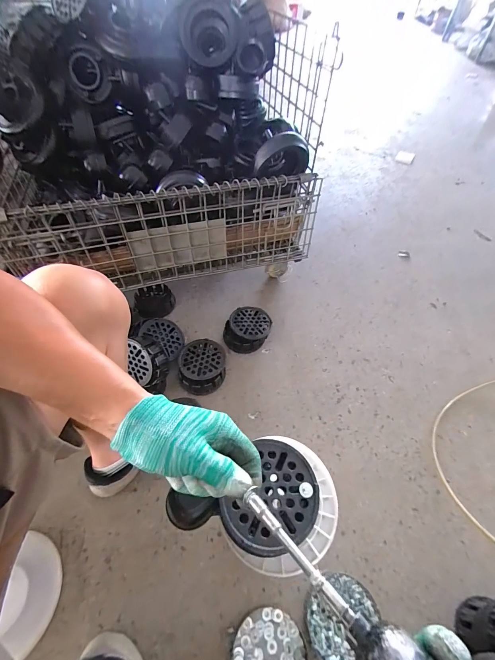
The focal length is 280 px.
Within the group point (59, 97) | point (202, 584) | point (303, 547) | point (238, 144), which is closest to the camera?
point (303, 547)

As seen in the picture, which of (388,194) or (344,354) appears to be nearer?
(344,354)

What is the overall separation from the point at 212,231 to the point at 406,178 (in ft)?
4.42

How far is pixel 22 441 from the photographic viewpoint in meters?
0.35

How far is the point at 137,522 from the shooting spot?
0.61 metres

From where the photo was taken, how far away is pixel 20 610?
0.51m

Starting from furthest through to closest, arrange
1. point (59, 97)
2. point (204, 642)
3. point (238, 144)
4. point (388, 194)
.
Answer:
point (388, 194) > point (238, 144) > point (59, 97) > point (204, 642)

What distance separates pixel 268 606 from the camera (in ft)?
1.76

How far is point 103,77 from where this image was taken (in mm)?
703

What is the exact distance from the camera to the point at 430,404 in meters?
0.79

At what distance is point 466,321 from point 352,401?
21.74 inches

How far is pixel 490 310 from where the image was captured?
3.371 feet

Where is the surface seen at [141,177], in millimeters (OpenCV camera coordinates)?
(-280, -404, 749)

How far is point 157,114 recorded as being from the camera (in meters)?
0.73

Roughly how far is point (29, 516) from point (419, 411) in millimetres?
876

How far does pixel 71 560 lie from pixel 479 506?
0.88 meters

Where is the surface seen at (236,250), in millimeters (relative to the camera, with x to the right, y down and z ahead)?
(-33, -243, 865)

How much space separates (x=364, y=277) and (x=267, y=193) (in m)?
0.55

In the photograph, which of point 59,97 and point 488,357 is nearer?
point 59,97

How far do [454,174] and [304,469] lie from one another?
1.87 metres

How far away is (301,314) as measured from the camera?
98.5cm

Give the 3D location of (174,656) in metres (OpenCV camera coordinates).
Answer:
(-0.129, 0.579, 0.502)

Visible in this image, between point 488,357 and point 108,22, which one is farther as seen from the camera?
point 488,357
